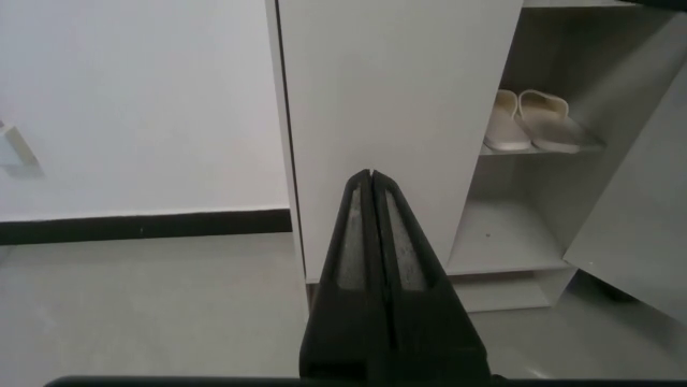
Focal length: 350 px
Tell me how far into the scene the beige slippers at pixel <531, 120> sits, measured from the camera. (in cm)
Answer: It's about 44.8 cm away.
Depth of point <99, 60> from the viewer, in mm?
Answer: Around 474 mm.
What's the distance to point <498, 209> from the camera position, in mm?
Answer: Roughly 573 mm.
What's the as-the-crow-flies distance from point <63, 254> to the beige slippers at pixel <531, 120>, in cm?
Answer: ~79.6 cm
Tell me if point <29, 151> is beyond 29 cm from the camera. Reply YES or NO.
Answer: YES
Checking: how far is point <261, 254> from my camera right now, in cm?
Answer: Approximately 63.5 cm.
